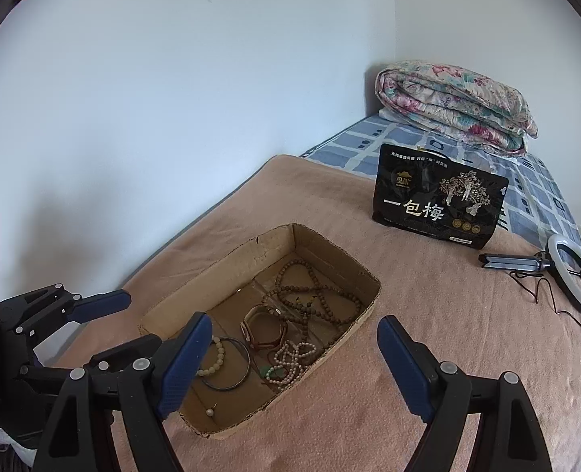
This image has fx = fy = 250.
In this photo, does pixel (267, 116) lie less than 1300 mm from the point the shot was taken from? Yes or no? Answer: Yes
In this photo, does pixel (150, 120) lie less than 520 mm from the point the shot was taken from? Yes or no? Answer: Yes
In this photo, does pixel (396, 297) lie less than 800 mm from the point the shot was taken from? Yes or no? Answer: Yes
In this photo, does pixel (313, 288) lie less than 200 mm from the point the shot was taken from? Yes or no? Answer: No
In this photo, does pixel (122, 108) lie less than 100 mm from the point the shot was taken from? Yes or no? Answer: No
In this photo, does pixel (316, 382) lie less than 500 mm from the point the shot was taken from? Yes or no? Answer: Yes
